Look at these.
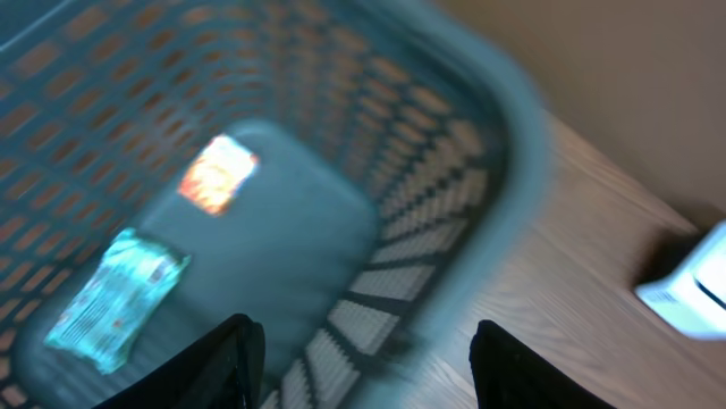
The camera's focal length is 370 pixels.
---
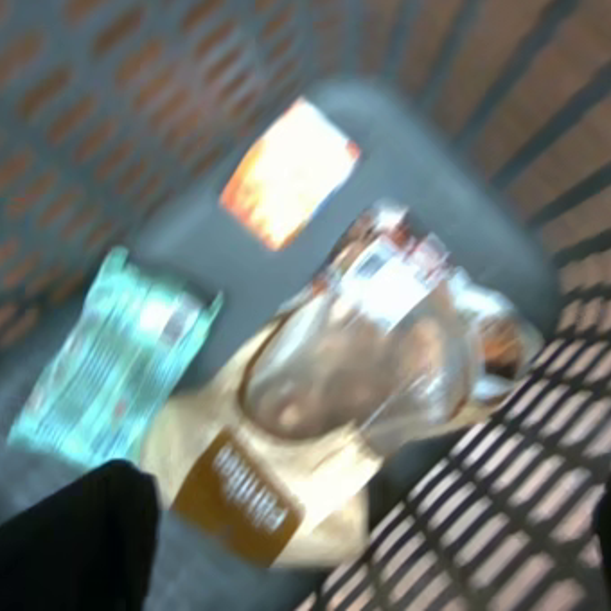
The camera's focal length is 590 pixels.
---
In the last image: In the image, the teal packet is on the left.
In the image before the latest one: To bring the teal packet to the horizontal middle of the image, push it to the right.
